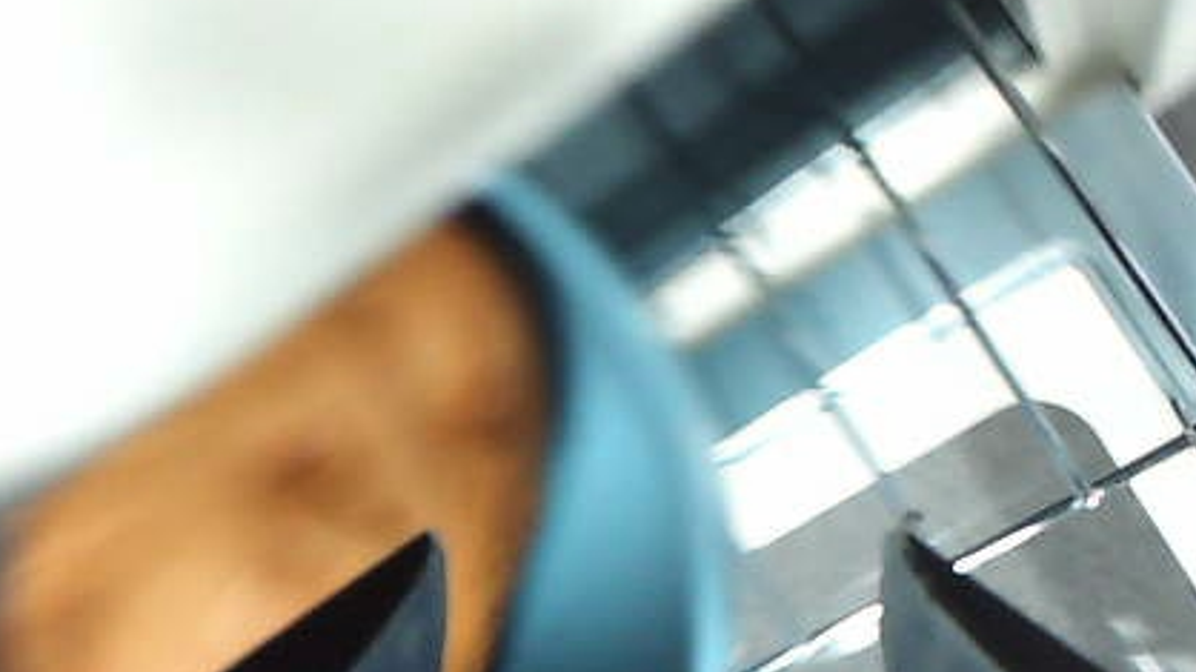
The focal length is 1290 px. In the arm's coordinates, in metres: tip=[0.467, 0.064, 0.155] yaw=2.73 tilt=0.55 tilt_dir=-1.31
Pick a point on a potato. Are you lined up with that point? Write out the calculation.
Potato: pixel (287, 496)
Spot straight below the gripper: (907, 483)
Offset right in the image ≈ -0.065 m
Offset up in the image ≈ 0.002 m
Image right, in the arm's axes = (cos(yaw), sin(yaw)) = (cos(2.73), sin(2.73)) = (-0.916, 0.400)
Image up, in the arm's axes = (-sin(yaw), cos(yaw)) = (-0.400, -0.916)
Move = offset right × image right + offset up × image up = -0.065 × (-0.916, 0.400) + 0.002 × (-0.400, -0.916) = (0.059, -0.028) m
Target = tip + move = (0.467, 0.064) + (0.059, -0.028) = (0.526, 0.036) m
Length of the move = √(0.059² + (-0.028)²) = 0.065 m
Lined up (within 0.02 m)? 0.065 ≥ 0.02, so no
